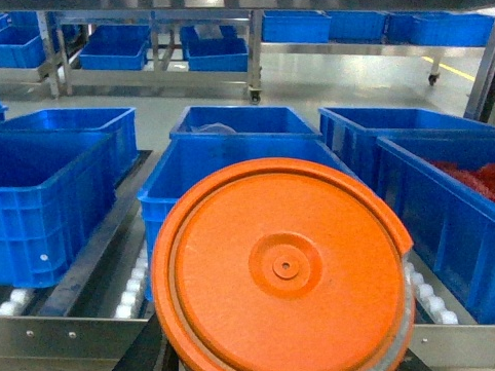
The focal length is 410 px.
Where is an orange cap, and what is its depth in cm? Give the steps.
Location: (279, 291)
Opposite edges: (168, 218), (391, 345)
Apparent size = sqrt((391 - 168)**2 + (345 - 218)**2) = 257 px
Actual size ~ 4.2 cm
Distance from the camera = focal length * actual size / apparent size = 410 * 4.2 / 257 = 6.7 cm
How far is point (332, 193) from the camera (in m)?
0.071
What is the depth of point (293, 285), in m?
0.067
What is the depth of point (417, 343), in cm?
54.9
